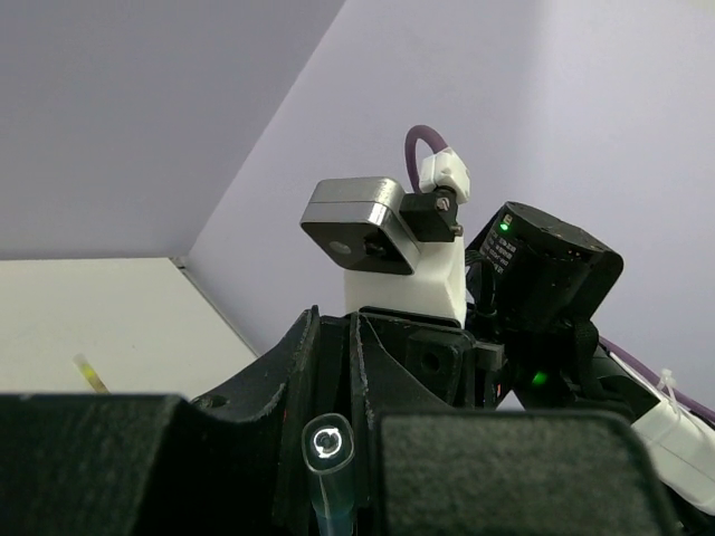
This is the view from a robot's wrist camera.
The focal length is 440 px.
the yellow pen at column 89, row 374 depth value:
57.3 centimetres.
the spot at pixel column 239, row 83 depth from viewpoint:
74.5 centimetres.
range to the spot at pixel column 132, row 271:
79.6 centimetres.
the spot at pixel column 547, row 388 distance from viewpoint:
25.4 centimetres.
estimated 3D distance, the yellow pen at column 89, row 374 to the spot at pixel column 573, row 216:
71.1 centimetres.
